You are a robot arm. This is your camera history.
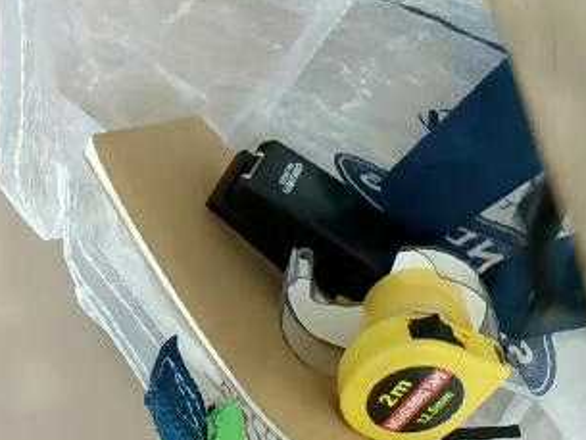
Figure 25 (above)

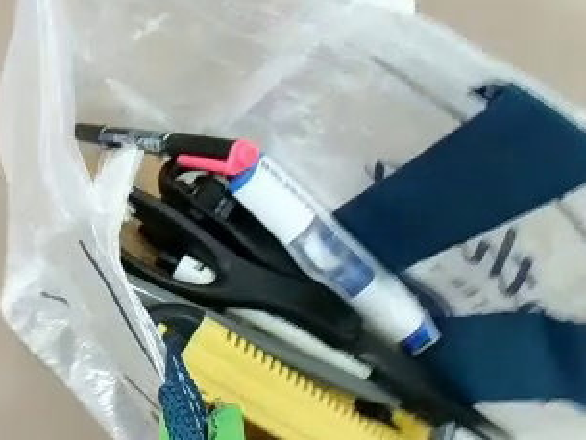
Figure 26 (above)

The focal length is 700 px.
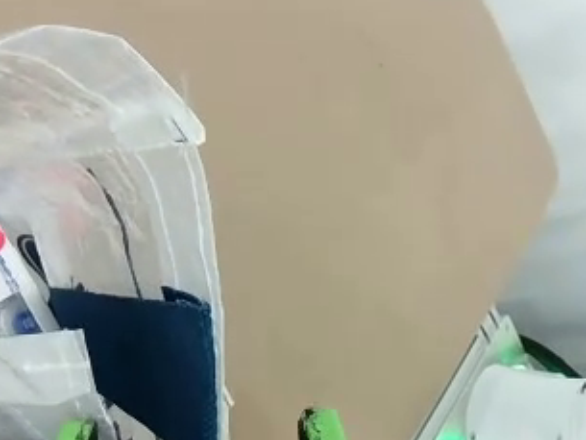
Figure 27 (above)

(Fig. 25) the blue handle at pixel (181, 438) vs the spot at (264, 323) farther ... spot at (264, 323)
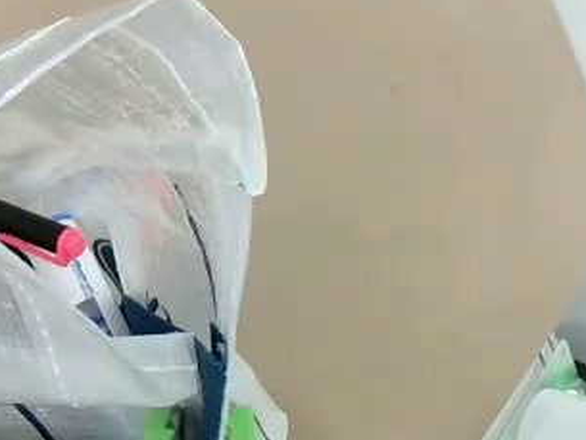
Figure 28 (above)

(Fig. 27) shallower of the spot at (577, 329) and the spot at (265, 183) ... spot at (265, 183)
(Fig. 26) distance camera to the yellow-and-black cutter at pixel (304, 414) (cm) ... 23.5
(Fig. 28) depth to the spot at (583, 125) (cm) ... 71.2
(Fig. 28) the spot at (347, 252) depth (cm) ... 47.6
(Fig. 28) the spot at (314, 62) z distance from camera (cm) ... 47.1
